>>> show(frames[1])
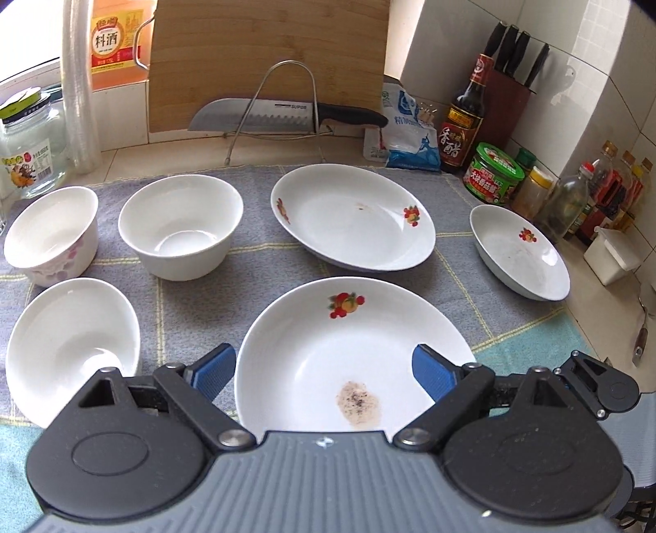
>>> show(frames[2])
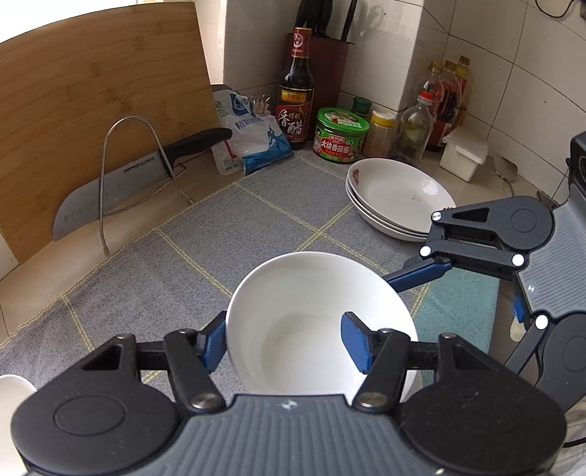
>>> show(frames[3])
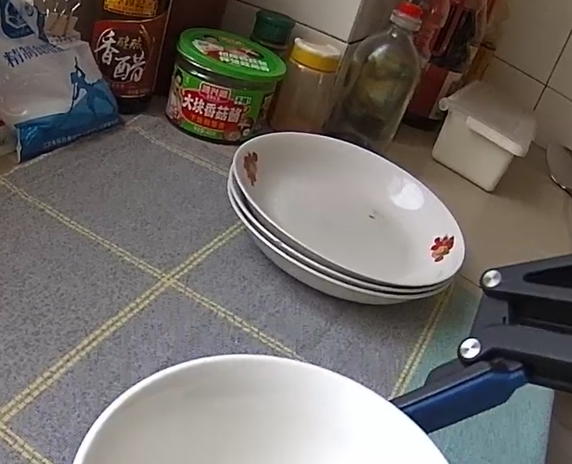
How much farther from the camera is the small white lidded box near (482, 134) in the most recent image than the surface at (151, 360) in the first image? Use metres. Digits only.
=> 0.445
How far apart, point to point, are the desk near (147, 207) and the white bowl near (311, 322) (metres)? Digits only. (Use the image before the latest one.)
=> 0.322
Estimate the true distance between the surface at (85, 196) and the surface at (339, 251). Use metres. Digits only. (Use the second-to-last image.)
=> 0.325
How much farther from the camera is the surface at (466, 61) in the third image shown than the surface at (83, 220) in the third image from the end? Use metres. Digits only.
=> 0.500
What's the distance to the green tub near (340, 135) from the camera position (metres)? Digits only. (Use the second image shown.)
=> 0.499
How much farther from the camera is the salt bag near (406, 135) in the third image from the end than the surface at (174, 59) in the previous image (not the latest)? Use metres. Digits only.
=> 0.140
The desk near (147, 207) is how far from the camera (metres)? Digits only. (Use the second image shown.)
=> 0.382
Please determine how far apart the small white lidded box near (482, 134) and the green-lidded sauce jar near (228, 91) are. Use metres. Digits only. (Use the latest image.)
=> 0.305
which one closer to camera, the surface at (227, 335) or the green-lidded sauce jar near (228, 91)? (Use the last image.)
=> surface at (227, 335)
